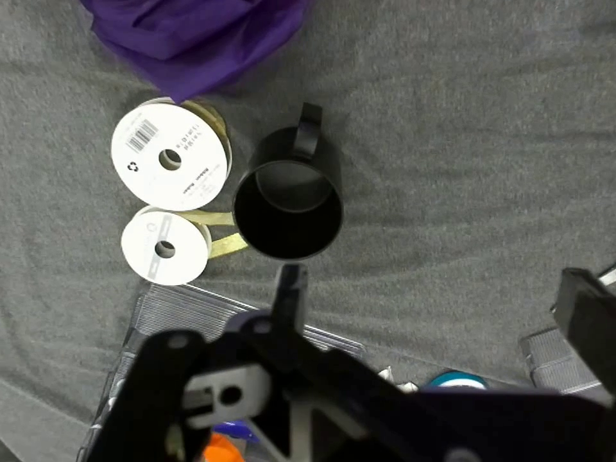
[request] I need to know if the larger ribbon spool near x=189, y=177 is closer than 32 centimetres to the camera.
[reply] no
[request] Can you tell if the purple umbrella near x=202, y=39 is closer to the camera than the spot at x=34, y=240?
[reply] yes
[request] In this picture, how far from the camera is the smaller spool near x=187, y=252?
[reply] 47.8 centimetres
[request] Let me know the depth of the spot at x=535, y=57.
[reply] 37.7 centimetres
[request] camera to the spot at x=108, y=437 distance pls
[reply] 8.3 centimetres
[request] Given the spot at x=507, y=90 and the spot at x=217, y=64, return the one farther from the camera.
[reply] the spot at x=507, y=90
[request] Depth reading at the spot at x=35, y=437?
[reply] 64.6 centimetres
